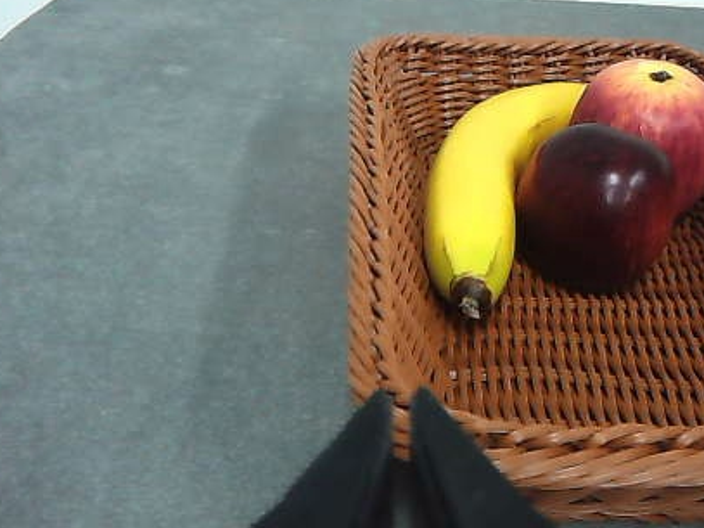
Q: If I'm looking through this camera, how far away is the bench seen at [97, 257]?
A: 0.358 metres
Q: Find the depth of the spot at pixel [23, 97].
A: 0.493 metres
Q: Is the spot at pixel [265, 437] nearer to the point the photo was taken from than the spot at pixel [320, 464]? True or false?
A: false
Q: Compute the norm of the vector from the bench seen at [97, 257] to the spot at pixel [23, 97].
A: 0.188 metres
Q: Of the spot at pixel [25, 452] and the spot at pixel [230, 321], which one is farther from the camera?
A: the spot at pixel [230, 321]
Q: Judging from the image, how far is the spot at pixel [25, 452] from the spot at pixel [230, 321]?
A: 0.088 metres
